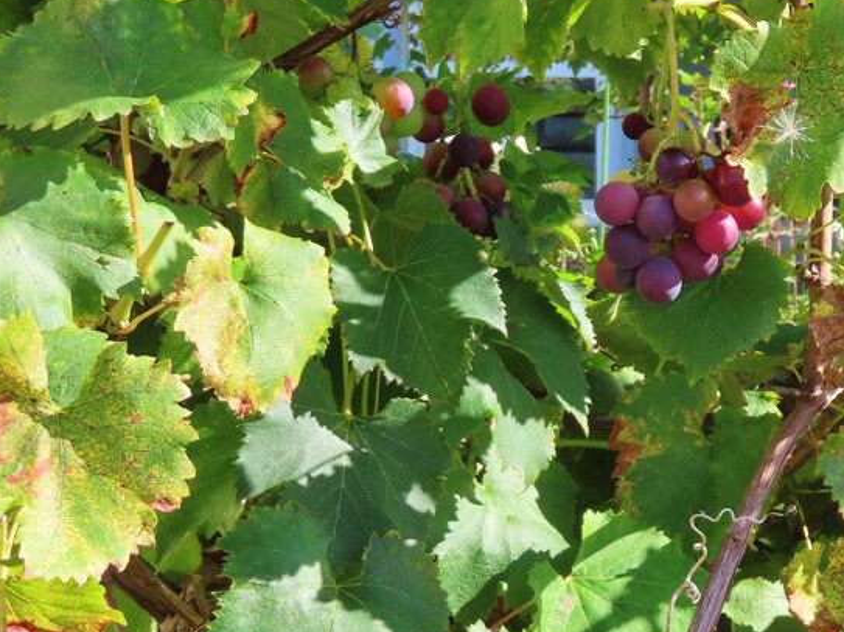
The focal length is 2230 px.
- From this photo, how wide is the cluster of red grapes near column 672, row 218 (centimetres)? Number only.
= 7.9
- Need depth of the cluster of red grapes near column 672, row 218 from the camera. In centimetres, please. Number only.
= 105.3
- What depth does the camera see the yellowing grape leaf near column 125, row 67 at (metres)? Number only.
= 1.013
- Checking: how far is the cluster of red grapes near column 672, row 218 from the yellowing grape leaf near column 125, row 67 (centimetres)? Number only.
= 25.9
